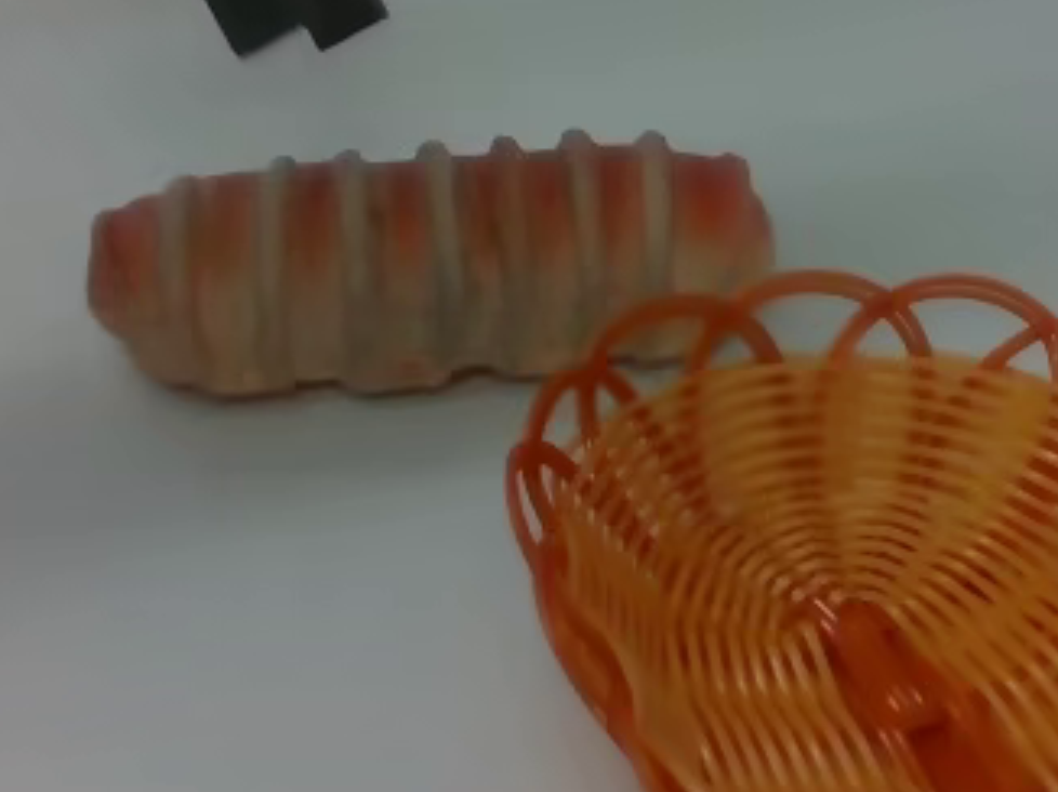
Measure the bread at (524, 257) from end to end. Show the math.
Physical span ≈ 14.4 cm
Edge pixels: (89, 305), (770, 231)
Span in pixels = √((770 − 89)² + (305 − 231)²) = 685 px
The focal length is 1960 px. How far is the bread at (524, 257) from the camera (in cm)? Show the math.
Depth = focal length × physical span / span in pixels = 1960 × 14.4 / 685 = 41.2 cm
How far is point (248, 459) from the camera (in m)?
0.39
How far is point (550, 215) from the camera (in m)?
0.41
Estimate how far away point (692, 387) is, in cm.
35.0
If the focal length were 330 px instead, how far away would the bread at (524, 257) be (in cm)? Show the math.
Depth = focal length × physical span / span in pixels = 330 × 14.4 / 685 = 6.9 cm
